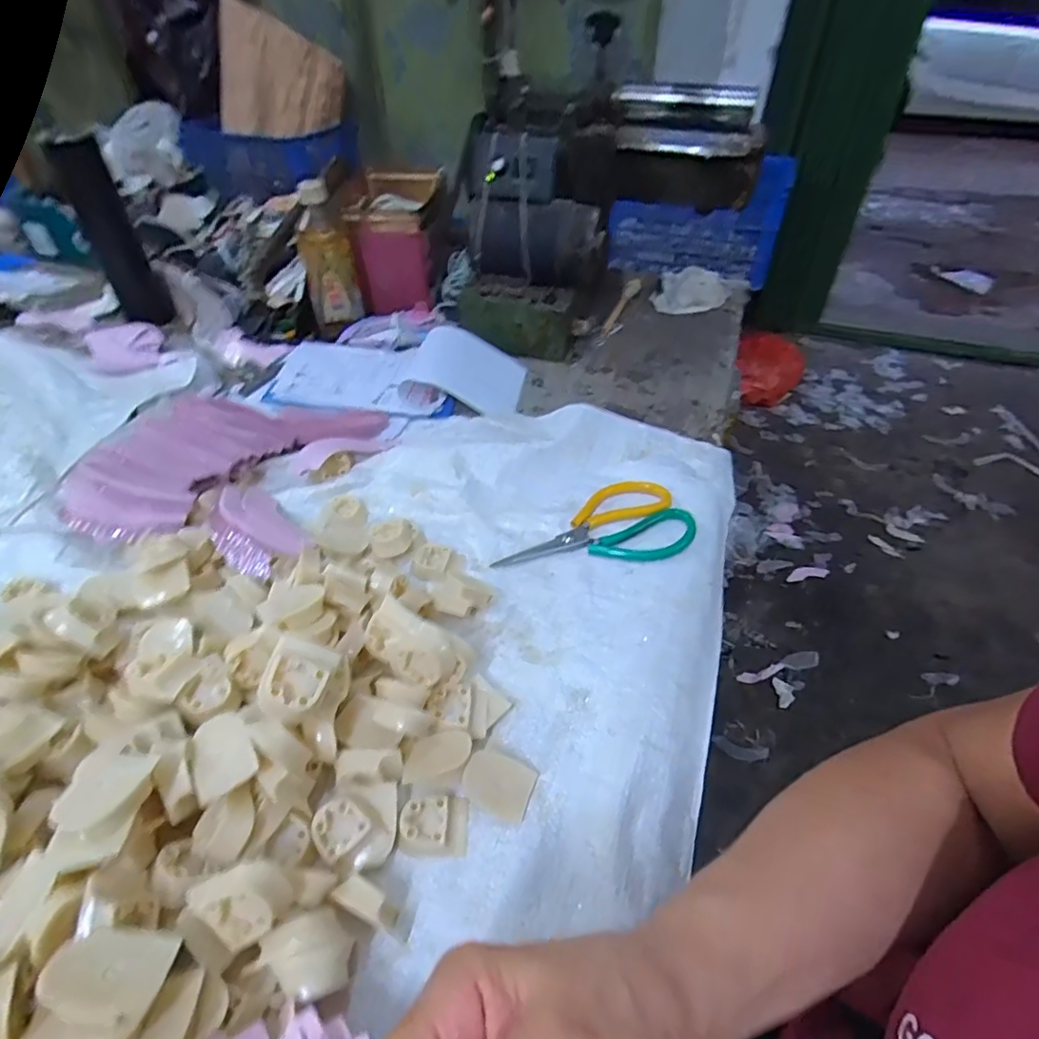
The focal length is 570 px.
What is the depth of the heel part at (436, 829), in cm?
36.5
